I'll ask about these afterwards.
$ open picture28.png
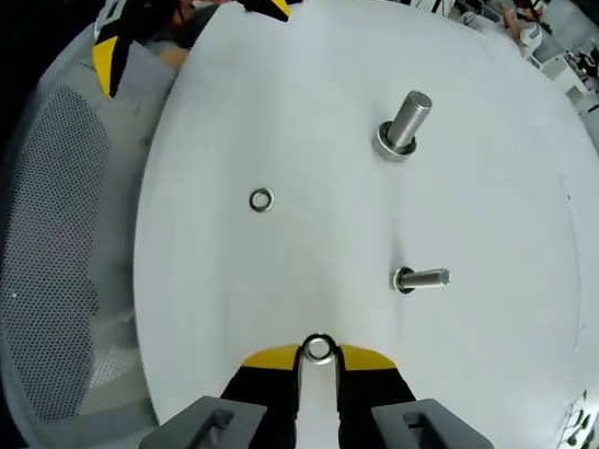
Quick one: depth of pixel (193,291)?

6.3 in.

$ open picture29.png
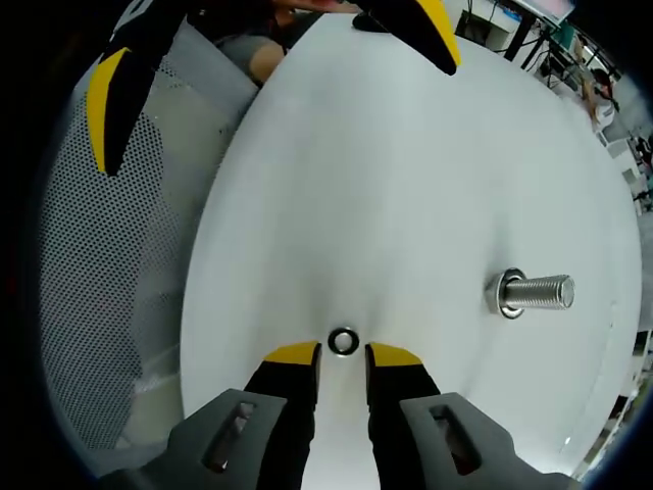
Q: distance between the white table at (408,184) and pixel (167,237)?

7.5 in.

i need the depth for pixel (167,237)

5.4 in.

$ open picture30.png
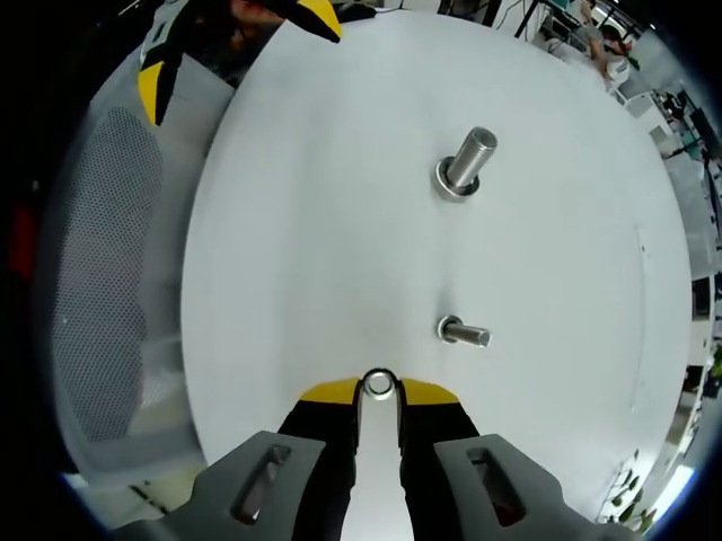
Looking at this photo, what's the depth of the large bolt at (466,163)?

5.3 in.

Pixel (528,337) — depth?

6.3 in.

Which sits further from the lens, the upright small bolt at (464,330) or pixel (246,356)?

Pixel (246,356).

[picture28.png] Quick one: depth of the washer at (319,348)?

4.8 in.

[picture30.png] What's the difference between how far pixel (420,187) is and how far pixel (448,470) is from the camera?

5.2 in.

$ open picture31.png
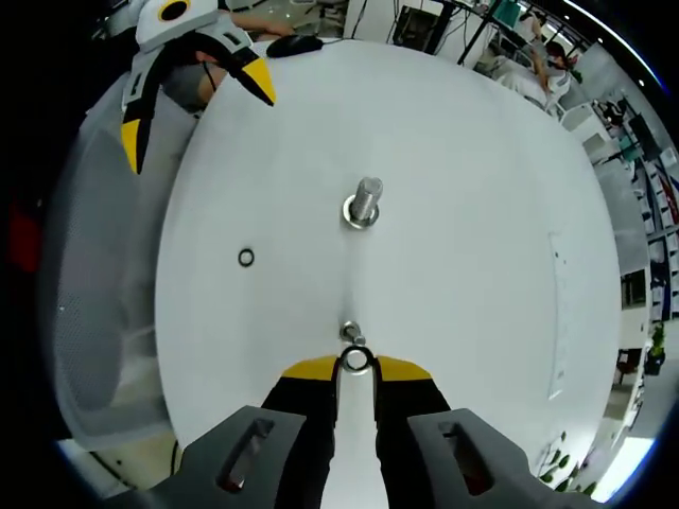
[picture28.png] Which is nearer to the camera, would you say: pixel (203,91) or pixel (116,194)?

Pixel (116,194).

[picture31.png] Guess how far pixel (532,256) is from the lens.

10.0 in.

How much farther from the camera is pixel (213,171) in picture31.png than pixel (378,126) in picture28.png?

1.2 in.

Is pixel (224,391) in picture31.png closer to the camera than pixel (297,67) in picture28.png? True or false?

True.

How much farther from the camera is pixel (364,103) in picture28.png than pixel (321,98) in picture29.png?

1.6 in.

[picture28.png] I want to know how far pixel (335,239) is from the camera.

6.6 in.

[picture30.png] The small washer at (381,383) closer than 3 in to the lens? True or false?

False.

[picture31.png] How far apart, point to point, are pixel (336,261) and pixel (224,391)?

7.2 in.

